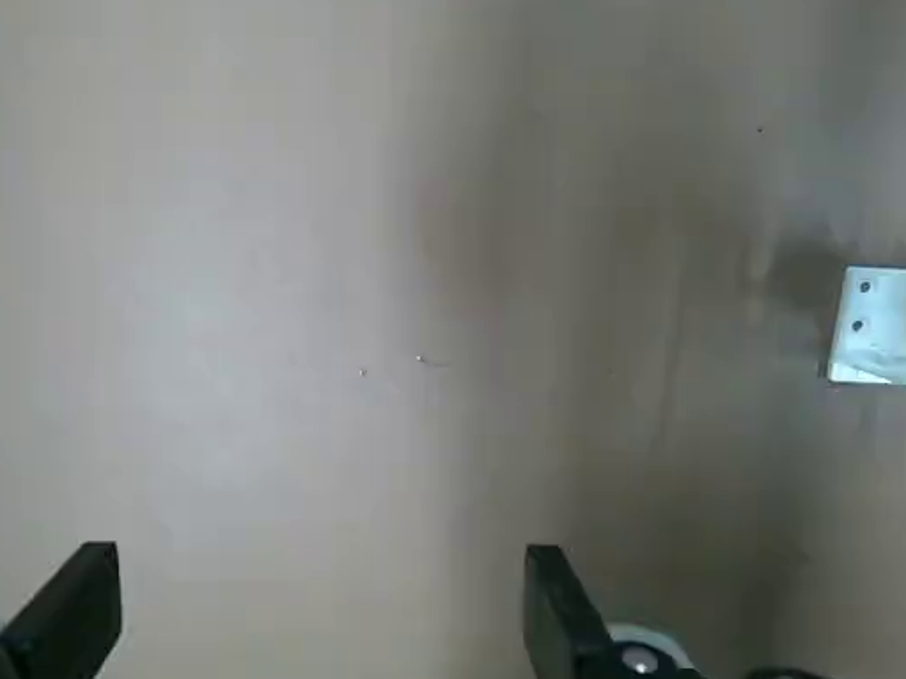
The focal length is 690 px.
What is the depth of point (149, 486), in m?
0.617
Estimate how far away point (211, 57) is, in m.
0.538
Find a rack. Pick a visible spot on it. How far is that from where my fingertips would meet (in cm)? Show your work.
Where the fingertips would meet: at (326, 553), depth ≈ 15.6 cm
Rack: at (882, 327), depth ≈ 57.3 cm
Forward = object depth - fingertip depth = 57.3 - 15.6 = 41.7 cm
Right of the fingertips ≈ 44.5 cm
Down from the fingertips ≈ -5.4 cm
Distance = √(forward² + right² + down²) = √(41.7² + 44.5² + (-5.4)²) = 61.2 cm
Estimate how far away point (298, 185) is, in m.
0.560
